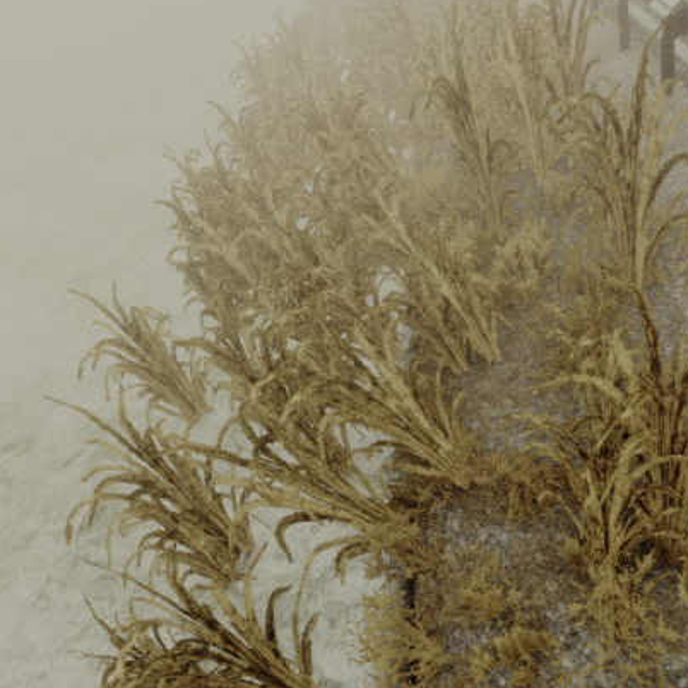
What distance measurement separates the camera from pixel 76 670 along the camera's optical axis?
4407mm

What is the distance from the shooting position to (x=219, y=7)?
3366cm

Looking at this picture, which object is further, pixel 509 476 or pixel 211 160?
pixel 211 160

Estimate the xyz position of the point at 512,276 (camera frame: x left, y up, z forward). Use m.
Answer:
(-1.54, 0.60, 4.85)

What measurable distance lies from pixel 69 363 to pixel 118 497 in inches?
216

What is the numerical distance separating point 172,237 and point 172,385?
563cm

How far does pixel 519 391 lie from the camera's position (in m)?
4.09

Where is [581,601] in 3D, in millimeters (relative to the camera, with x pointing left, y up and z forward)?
(-1315, -1425, 2860)

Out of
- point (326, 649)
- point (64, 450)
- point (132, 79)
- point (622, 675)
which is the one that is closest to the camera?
point (622, 675)

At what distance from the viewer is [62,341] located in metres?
8.83

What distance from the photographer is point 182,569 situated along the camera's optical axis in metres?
4.71

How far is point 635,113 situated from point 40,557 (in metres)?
6.33

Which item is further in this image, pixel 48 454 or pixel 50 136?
pixel 50 136

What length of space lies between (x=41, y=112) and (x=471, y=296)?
29.8 m

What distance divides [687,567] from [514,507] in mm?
1008

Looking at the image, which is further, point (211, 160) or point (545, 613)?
point (211, 160)

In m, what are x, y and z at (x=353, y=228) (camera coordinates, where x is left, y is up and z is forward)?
(-0.12, 1.12, 5.42)

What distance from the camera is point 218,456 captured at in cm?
318

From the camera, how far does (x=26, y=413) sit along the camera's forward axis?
7631 millimetres

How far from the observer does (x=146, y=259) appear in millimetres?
10031

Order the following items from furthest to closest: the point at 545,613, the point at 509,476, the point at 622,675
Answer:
the point at 509,476 > the point at 545,613 > the point at 622,675

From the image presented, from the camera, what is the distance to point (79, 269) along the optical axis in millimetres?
10834

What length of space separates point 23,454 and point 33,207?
34.7 ft
